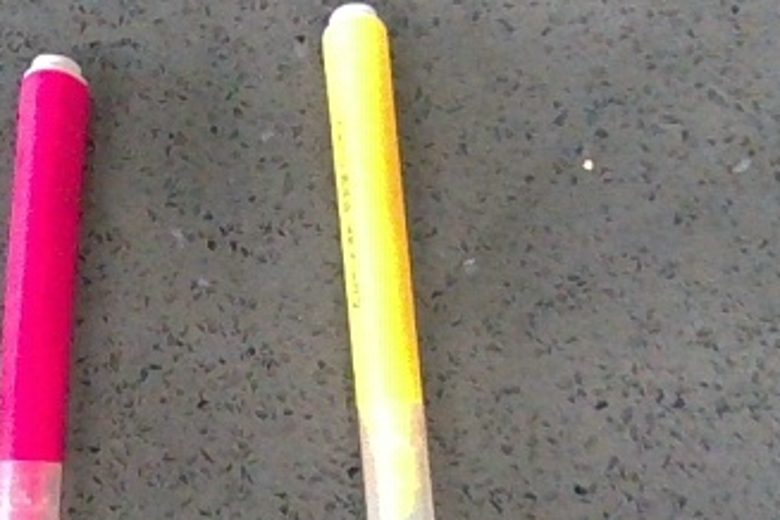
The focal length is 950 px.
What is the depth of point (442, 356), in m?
0.223
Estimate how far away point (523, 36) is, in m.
0.232
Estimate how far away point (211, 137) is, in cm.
23.0
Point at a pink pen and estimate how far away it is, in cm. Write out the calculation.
Pixel: (53, 94)
Opposite edges: (4, 334), (70, 339)
Size in the image = √((70 - 4)² + (339 - 334)²) = 66 px
Actual size ≈ 1.5 cm
Distance from the camera = focal length · actual size / size in the image = 950 · 1.5 / 66 = 21.6 cm
